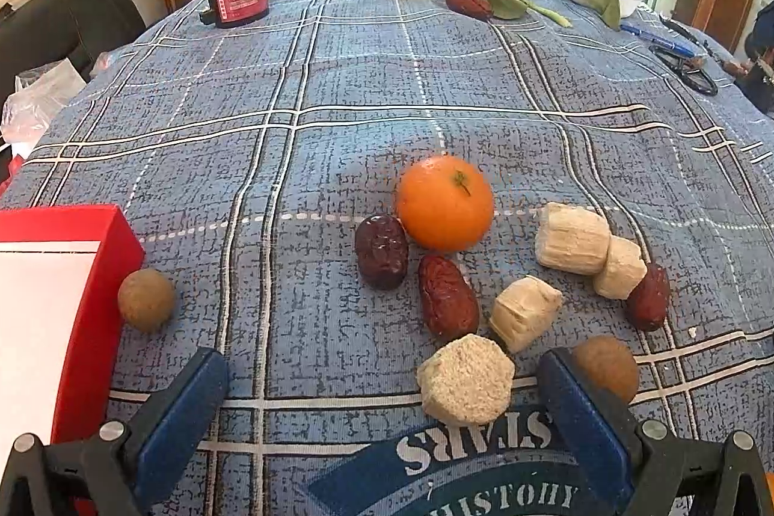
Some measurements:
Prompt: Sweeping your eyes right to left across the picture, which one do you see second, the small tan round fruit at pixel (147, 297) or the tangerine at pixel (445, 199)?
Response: the small tan round fruit

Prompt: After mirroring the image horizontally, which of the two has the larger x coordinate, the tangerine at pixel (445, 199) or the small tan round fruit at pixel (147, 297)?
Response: the small tan round fruit

